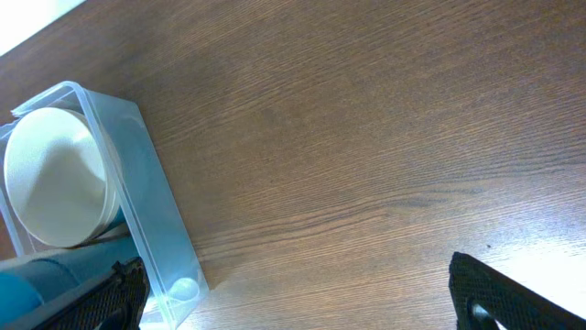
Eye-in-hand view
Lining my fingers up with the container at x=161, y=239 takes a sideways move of 16 cm left.
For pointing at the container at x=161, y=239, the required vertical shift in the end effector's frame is down.
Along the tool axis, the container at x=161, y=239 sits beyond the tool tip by 21 cm.
